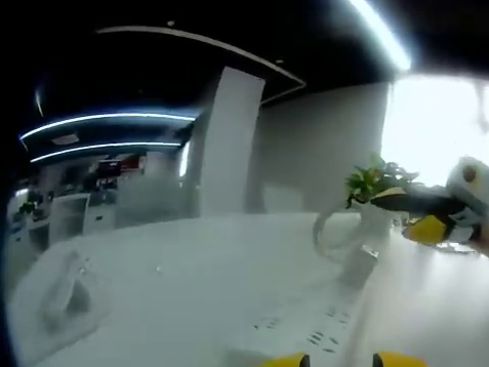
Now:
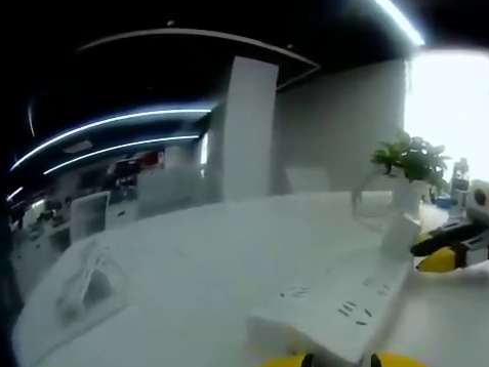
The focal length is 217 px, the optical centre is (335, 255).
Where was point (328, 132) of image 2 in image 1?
[306, 153]
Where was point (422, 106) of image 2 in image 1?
[401, 131]
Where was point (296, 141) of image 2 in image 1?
[274, 159]
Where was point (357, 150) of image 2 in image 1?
[333, 172]
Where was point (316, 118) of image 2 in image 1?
[296, 137]
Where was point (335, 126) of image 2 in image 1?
[314, 147]
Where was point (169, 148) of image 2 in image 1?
[151, 153]
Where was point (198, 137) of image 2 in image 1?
[180, 146]
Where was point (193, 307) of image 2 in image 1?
[171, 327]
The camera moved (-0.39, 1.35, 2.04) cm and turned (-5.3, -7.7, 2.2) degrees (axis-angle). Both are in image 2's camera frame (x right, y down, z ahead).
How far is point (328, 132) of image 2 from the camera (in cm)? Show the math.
Same point in image 1: (306, 153)
Lens distortion: too large to triangulate
Depth ~ 257.9 cm
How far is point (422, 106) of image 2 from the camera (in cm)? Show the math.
Same point in image 1: (401, 131)
Lens distortion: too large to triangulate
Depth ~ 174.6 cm
